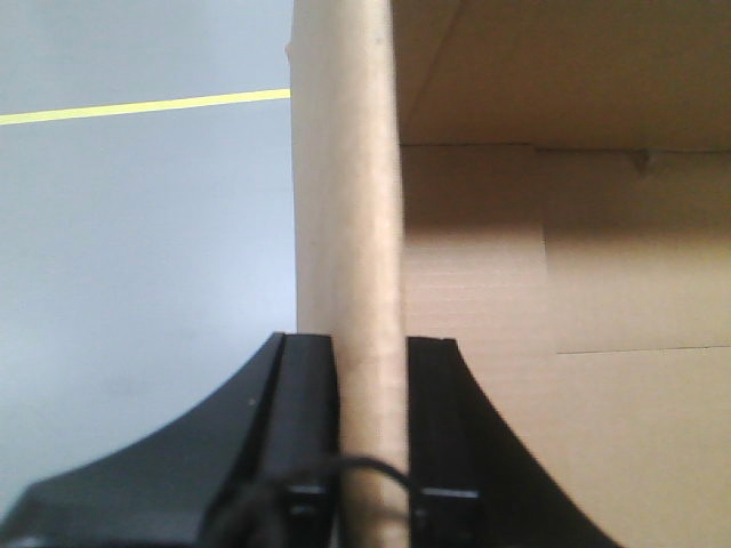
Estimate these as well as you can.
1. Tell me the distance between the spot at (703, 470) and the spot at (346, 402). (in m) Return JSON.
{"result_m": 0.306}
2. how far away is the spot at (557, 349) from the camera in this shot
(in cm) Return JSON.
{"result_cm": 31.9}
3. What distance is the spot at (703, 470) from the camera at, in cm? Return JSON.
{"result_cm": 31.2}
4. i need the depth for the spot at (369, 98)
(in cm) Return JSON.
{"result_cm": 11.1}
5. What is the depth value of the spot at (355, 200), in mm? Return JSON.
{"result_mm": 109}
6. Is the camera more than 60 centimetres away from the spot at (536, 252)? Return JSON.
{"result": false}
